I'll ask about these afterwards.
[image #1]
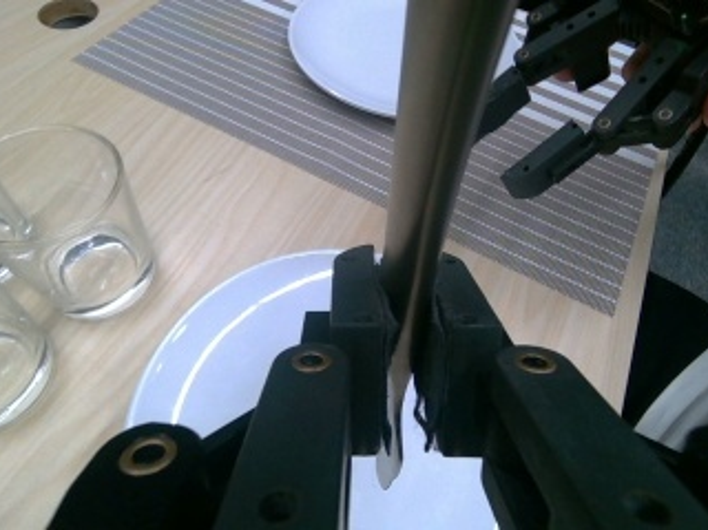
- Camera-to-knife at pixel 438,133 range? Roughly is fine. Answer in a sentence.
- It's 60 millimetres away.
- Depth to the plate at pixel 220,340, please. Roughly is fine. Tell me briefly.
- Roughly 262 millimetres.
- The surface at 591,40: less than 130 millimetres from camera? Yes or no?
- no
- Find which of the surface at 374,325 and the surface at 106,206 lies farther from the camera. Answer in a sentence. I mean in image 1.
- The surface at 106,206 is further.
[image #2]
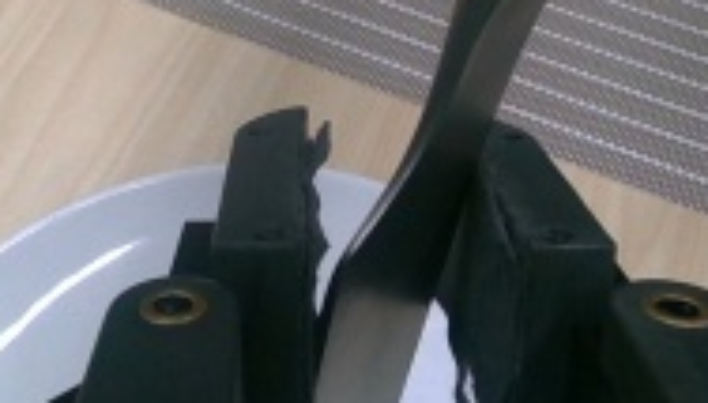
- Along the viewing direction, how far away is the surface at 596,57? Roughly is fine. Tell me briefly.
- 291 millimetres or so.
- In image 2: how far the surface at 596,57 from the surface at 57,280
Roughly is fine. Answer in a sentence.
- It's about 195 millimetres.
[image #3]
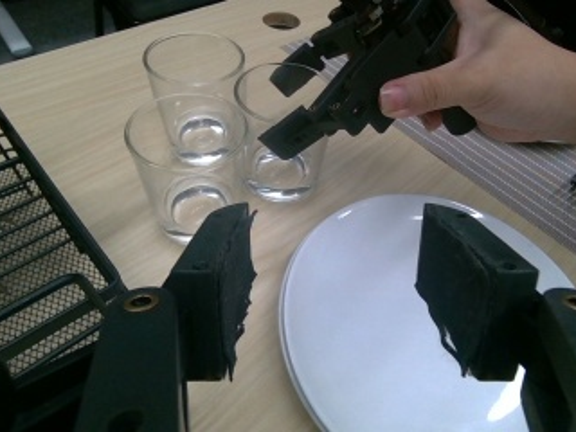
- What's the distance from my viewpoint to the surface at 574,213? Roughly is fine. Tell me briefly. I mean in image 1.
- Depth: 348 millimetres.
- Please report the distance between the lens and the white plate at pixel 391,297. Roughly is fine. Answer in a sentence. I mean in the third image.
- It's roughly 269 millimetres from the lens.
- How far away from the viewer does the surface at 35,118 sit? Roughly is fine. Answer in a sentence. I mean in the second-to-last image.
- The surface at 35,118 sits about 260 millimetres away.
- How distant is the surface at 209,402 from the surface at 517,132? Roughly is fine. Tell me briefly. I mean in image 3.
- roughly 247 millimetres
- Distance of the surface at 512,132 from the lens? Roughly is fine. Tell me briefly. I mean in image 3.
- Depth: 239 millimetres.
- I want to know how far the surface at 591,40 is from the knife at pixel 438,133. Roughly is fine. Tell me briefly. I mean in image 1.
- About 220 millimetres.
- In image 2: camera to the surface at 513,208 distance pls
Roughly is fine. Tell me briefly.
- 85 millimetres from the camera.
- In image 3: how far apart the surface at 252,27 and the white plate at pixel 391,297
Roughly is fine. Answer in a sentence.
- It's about 390 millimetres.
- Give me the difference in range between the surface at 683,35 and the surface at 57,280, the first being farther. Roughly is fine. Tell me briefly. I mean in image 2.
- Something like 82 millimetres.
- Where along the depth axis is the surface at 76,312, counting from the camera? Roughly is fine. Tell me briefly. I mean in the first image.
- Approximately 263 millimetres.
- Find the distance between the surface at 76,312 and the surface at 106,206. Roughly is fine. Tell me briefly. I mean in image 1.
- Roughly 80 millimetres in a straight line.
